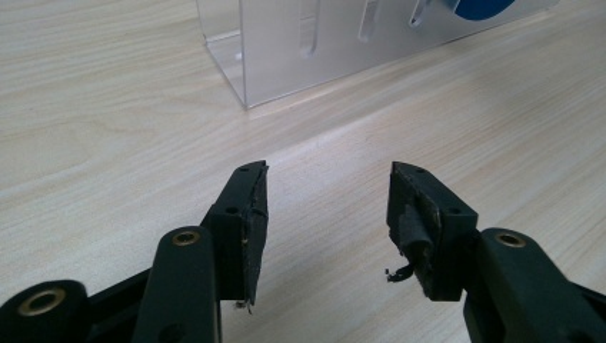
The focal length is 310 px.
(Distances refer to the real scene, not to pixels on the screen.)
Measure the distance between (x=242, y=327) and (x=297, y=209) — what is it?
5.6cm

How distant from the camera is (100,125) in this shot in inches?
6.34

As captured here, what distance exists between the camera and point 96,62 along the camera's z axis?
0.601 ft

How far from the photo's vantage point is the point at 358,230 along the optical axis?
0.480 feet

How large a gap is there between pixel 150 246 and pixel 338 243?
82 mm

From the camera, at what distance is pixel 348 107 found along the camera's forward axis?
0.187m

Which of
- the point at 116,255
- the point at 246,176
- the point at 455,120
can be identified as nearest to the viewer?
the point at 246,176

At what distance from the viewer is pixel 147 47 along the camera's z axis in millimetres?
194

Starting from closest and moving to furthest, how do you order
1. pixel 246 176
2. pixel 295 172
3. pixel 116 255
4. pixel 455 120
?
pixel 246 176 < pixel 116 255 < pixel 295 172 < pixel 455 120

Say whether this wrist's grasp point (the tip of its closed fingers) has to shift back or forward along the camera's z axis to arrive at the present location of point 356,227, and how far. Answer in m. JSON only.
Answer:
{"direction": "forward", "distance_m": 0.034}

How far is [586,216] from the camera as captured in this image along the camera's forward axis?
16.5cm

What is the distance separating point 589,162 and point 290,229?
0.186 meters

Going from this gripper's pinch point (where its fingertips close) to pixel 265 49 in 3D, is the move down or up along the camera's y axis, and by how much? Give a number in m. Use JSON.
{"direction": "up", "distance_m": 0.065}

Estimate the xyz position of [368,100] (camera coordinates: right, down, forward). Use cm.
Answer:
(4.0, -4.4, 19.2)

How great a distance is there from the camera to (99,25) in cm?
20.0

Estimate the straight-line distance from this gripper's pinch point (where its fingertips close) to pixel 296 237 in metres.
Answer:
0.038

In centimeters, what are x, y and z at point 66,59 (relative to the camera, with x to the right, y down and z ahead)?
(-14.0, -6.7, 18.2)

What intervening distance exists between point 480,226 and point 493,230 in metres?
0.098

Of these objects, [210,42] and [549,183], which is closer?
[549,183]

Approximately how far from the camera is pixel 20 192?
13.8cm

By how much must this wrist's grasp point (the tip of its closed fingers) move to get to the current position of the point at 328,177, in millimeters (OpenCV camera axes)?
(3, -4, 46)

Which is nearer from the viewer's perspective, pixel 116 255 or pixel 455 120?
pixel 116 255

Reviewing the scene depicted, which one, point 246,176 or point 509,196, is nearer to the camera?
point 246,176

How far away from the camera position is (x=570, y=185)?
0.573ft

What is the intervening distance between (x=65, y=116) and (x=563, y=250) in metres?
0.263

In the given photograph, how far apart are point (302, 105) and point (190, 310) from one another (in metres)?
0.149

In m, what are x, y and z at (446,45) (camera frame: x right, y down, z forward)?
(0.107, -0.095, 0.230)
